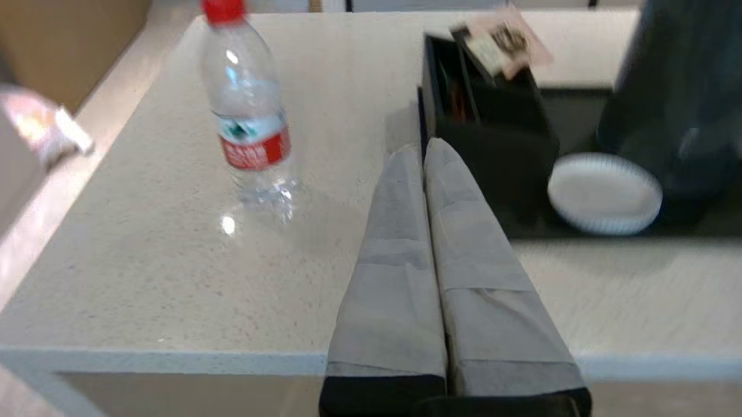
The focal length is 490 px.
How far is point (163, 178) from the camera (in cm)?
52.4
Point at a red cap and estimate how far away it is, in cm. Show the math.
Position in the image: (223, 4)
Opposite edges: (203, 9), (243, 1)
Span in pixels = √((243 − 203)² + (9 − 1)²) = 41 px
Actual span ≈ 2.7 cm
Distance from the camera = focal length × actual span ÷ span in pixels = 490 × 2.7 ÷ 41 = 32.3 cm
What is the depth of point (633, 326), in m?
0.385
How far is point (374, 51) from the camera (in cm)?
70.5
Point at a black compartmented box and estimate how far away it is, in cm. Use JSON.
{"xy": [545, 115], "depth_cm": 48.0}
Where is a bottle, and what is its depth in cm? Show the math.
Position in the image: (241, 81)
Opposite edges: (210, 103), (279, 88)
Span in pixels = √((279 − 210)² + (103 − 88)²) = 71 px
Actual span ≈ 5.2 cm
Distance from the camera = focal length × actual span ÷ span in pixels = 490 × 5.2 ÷ 71 = 35.9 cm
